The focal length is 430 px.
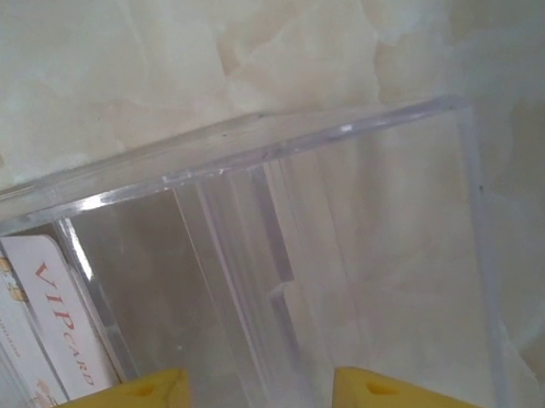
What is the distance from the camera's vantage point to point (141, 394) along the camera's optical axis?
7.6 cm

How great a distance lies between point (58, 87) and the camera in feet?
0.369

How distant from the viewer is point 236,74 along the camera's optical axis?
4.74 inches

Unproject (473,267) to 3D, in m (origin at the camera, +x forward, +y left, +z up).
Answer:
(0.148, -0.068, -0.022)

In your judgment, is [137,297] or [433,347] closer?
[137,297]

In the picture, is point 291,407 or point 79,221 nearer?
point 79,221

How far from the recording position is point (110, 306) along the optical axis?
0.127 metres

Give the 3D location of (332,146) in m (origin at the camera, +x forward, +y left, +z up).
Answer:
(0.130, -0.018, 0.017)

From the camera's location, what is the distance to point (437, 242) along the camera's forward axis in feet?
0.472

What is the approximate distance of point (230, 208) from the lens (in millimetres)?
128

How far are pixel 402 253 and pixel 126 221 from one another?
8.7 centimetres

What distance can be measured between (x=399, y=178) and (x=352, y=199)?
0.016 m

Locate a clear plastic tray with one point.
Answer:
[236,133]

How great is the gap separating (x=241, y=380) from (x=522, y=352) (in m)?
0.106

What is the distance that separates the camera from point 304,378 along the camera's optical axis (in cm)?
14.6

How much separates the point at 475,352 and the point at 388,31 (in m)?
0.116

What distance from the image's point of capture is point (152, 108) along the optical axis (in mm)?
118
